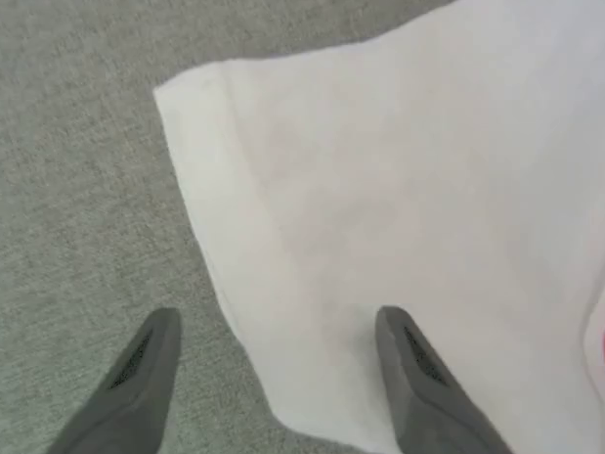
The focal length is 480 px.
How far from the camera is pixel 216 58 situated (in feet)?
0.483

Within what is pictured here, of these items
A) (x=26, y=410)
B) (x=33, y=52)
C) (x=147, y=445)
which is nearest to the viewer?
(x=147, y=445)

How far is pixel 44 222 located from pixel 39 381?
0.142 ft

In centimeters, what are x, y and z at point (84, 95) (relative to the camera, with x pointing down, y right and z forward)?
(-3.9, -6.5, 14.4)

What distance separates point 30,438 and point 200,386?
4.6cm

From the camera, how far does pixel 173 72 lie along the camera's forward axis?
14.6cm

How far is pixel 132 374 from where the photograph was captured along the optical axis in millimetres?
83

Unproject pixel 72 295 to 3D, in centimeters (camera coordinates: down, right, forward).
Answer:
(1.9, -6.3, 12.9)

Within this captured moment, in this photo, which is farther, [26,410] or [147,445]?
[26,410]

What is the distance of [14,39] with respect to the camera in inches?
5.87

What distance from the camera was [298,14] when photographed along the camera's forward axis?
0.152 meters

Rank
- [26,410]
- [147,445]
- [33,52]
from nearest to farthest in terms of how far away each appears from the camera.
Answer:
[147,445] < [26,410] < [33,52]

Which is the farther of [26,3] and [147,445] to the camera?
[26,3]

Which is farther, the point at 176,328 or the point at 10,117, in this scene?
the point at 10,117

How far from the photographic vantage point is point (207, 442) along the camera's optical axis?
0.400 feet

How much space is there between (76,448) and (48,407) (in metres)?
0.069

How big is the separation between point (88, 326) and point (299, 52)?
0.099m

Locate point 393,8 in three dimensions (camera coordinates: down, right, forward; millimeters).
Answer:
(-68, 28, 153)

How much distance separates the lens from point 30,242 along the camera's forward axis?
5.23 inches

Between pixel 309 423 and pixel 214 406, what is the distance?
25 millimetres

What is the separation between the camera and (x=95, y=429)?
69 millimetres

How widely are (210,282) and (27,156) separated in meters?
0.066

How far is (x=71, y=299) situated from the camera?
0.129 m
